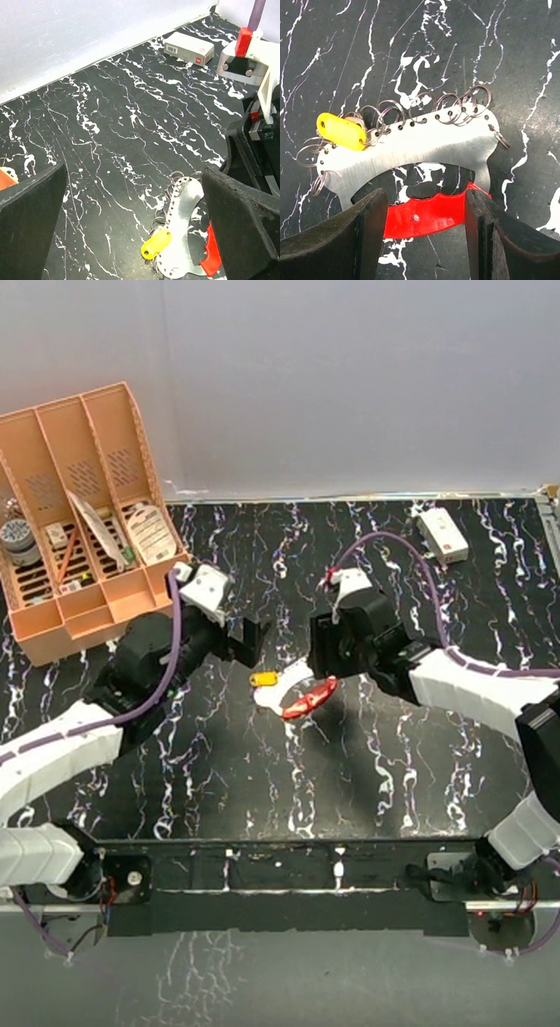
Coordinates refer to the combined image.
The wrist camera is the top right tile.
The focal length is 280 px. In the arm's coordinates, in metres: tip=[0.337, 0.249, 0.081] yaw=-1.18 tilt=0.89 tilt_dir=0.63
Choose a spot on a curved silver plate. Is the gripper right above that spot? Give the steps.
Curved silver plate: at (415, 148)
Going straight down, the gripper lands at: (451, 182)
Gap right in the picture ≈ -0.027 m
Gap up in the picture ≈ 0.025 m
Picture right, in the arm's axes = (cos(yaw), sin(yaw)) = (cos(-1.18), sin(-1.18)) = (0.381, -0.925)
Picture up, in the arm's axes = (-sin(yaw), cos(yaw)) = (0.925, 0.381)
Move = gap right * picture right + gap up * picture up = -0.027 * (0.381, -0.925) + 0.025 * (0.925, 0.381) = (0.013, 0.035) m
Target = tip + move = (0.337, 0.249) + (0.013, 0.035) = (0.350, 0.284) m
Length of the move = sqrt(0.013^2 + 0.035^2) = 0.037 m
Lined up (within 0.02 m)? 0.037 >= 0.02, so no
